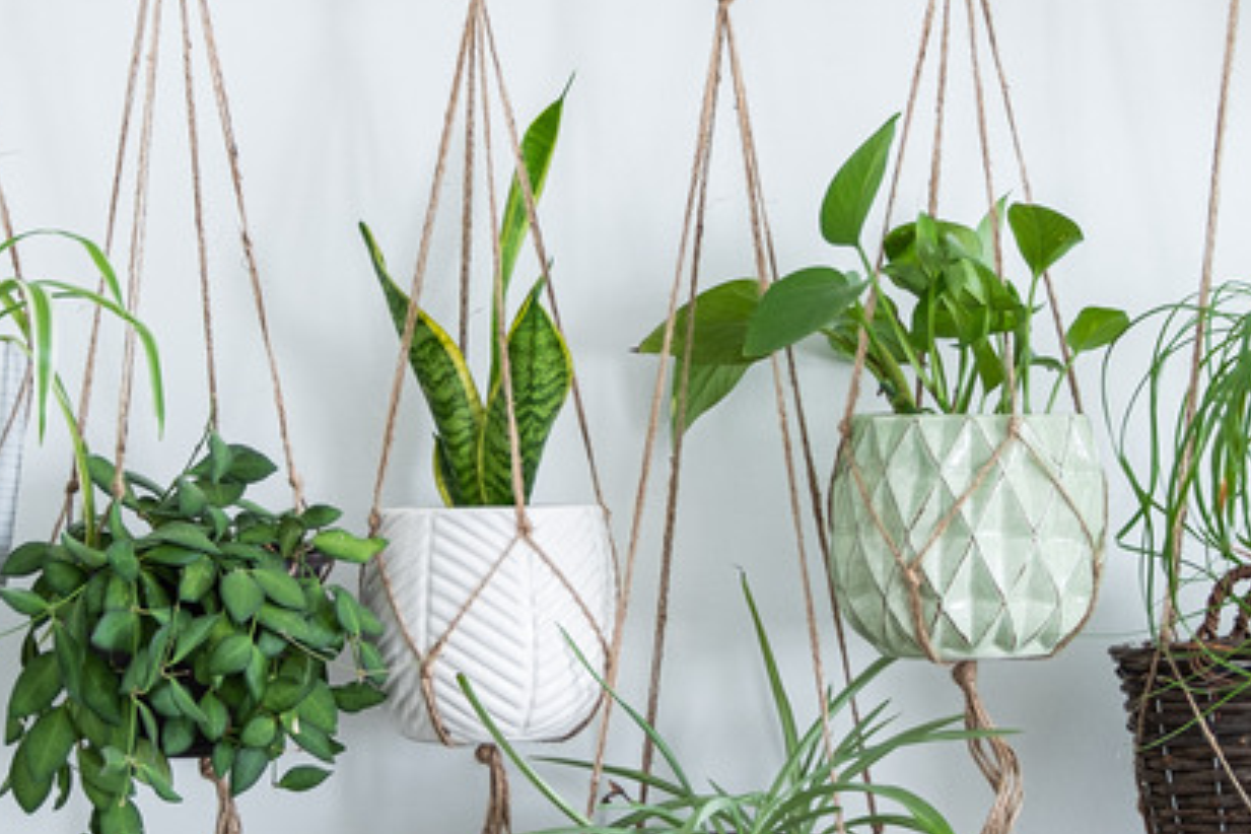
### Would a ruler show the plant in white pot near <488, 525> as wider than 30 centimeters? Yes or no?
No

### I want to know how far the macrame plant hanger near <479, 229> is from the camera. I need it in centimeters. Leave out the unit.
170

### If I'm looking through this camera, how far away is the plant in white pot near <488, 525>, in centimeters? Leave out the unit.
155

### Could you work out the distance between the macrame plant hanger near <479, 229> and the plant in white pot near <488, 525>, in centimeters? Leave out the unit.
24

